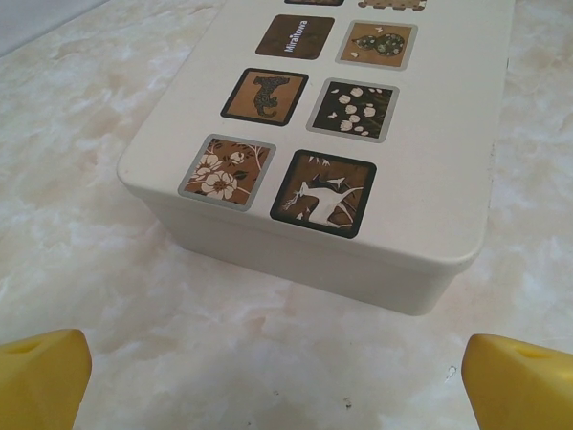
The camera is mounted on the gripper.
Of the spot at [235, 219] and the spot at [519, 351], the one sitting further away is the spot at [235, 219].
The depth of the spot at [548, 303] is 211 mm.
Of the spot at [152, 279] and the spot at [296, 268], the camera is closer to the spot at [296, 268].
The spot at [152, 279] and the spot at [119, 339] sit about 43 mm from each other.
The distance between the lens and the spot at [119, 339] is 233 mm.
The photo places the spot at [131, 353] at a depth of 228 mm.
